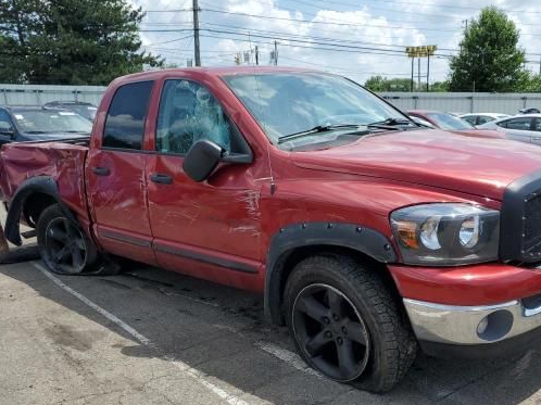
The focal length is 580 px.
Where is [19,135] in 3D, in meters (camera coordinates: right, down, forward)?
(-4.52, -1.21, 10.70)

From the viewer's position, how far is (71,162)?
5.40 meters

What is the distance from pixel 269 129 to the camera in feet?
12.3

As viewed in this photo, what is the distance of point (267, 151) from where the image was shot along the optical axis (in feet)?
11.9

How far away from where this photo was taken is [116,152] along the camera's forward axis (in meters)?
4.79

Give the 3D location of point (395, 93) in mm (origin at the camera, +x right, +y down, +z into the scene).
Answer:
(7552, -6530, 35149)

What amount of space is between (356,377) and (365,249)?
31.4 inches

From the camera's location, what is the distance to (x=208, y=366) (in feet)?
12.3

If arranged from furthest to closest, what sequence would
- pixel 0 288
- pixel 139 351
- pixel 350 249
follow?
pixel 0 288
pixel 139 351
pixel 350 249

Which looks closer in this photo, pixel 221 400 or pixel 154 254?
pixel 221 400

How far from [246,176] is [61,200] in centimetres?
257

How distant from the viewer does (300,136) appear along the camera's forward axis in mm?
3799

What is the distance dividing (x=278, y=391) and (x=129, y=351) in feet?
3.94

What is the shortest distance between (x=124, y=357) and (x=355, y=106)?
7.97 feet

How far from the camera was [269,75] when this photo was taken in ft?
14.0

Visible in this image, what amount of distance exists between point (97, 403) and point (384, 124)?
2641 millimetres

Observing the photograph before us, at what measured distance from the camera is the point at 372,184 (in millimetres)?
3145

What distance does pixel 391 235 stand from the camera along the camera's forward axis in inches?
115

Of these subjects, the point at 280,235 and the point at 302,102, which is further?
the point at 302,102

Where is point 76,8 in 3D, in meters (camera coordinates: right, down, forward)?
(-14.01, -14.06, 43.17)

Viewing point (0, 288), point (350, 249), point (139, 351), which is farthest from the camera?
point (0, 288)

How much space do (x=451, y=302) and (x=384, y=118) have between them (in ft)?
6.28
